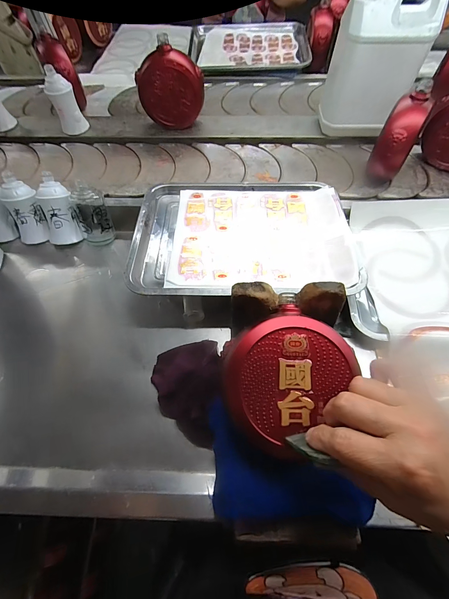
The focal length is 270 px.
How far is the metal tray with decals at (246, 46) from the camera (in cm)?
83.8
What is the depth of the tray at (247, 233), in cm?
44.8
